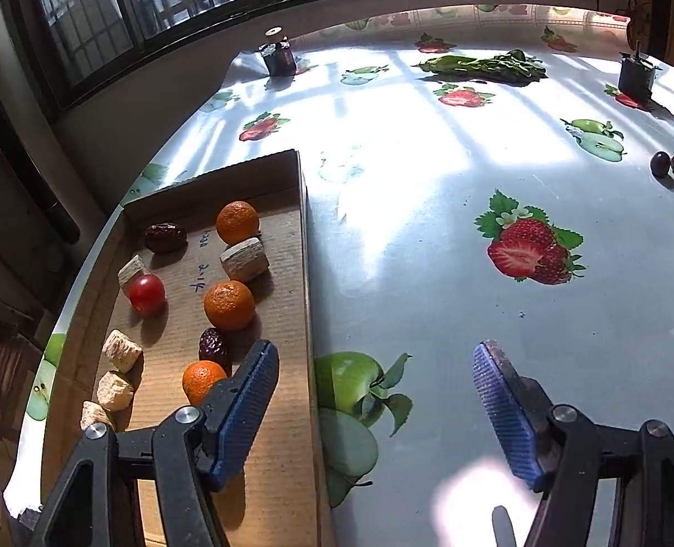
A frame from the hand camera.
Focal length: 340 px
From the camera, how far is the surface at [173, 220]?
The camera is 320 mm from the surface at [173, 220].
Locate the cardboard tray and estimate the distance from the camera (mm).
[278, 269], 247 mm
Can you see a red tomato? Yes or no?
Yes.
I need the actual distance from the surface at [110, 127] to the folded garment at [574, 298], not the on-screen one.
I don't see a folded garment.
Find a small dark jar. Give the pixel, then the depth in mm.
[279, 54], 546 mm
